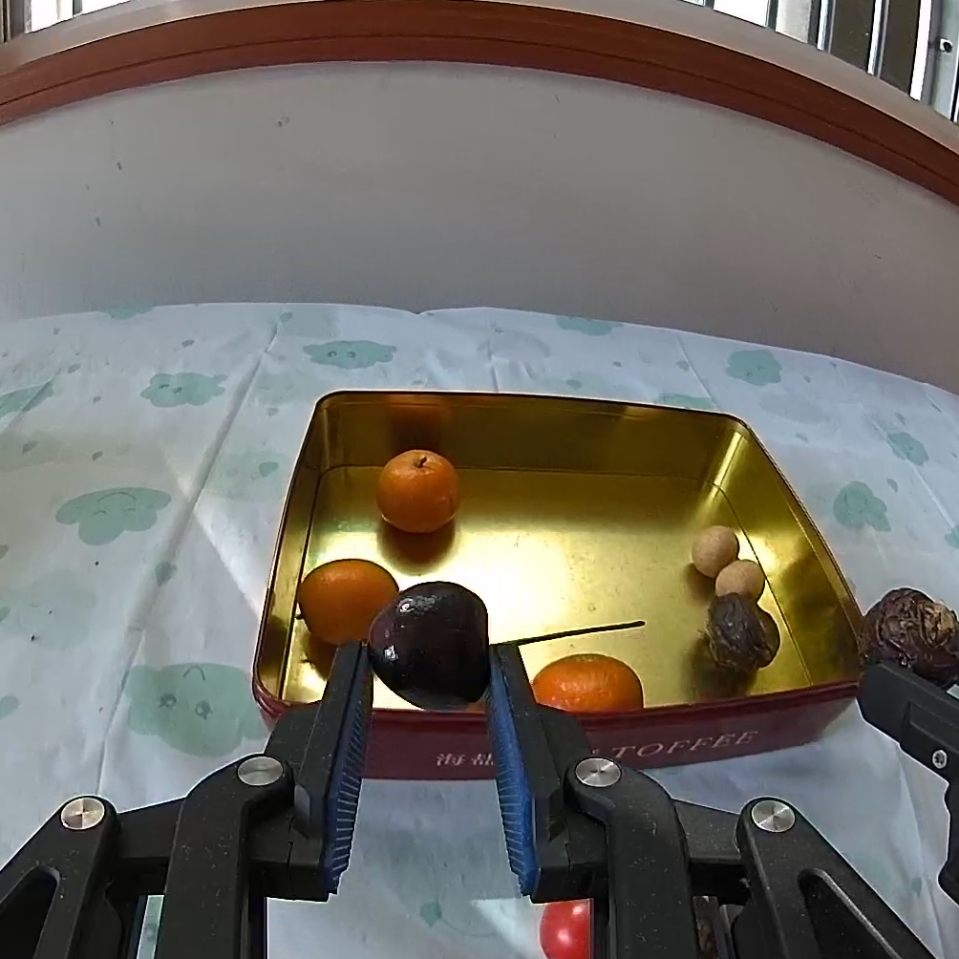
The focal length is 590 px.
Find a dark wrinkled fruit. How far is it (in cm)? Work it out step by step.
Pixel: (430, 646)
Edge pixels: (428, 583), (428, 709)
Apparent size = 709 − 583 = 126 px
Actual size ≈ 2.6 cm
Depth = focal length × actual size ÷ apparent size = 590 × 2.6 ÷ 126 = 12.2 cm
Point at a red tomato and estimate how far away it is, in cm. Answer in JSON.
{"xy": [567, 922], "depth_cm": 13.9}
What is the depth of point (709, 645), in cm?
24.3
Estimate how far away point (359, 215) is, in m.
0.547
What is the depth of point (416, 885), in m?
0.166
